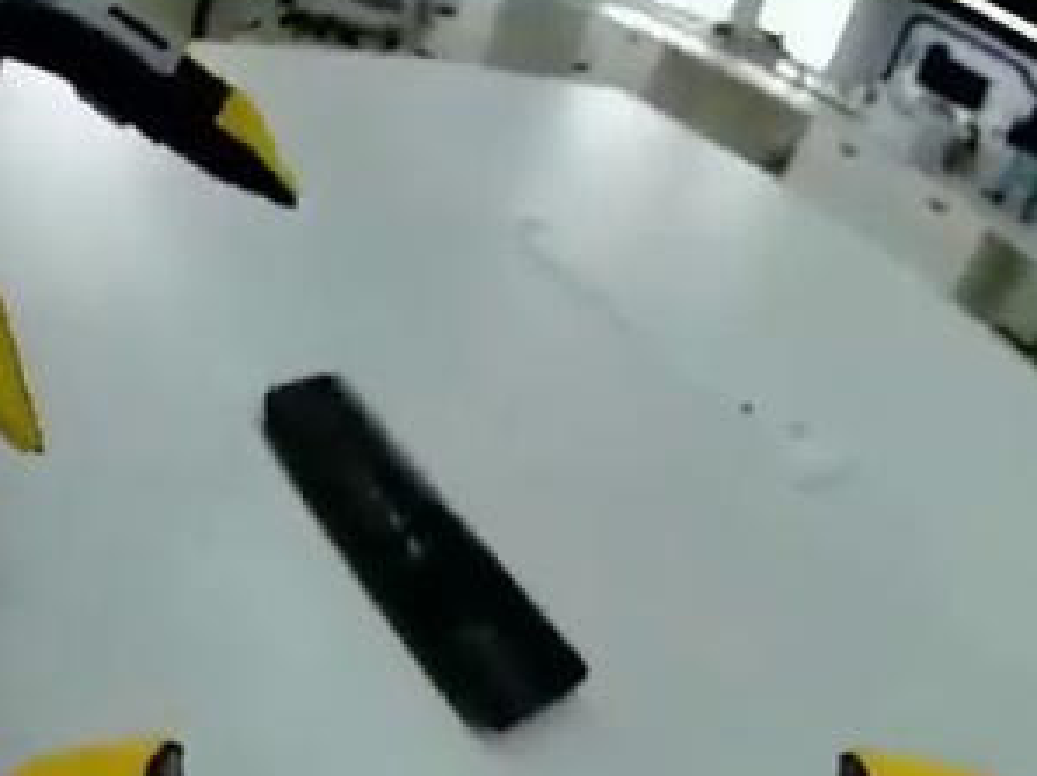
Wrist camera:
Edge to edge, the long black remote spans four centimetres.
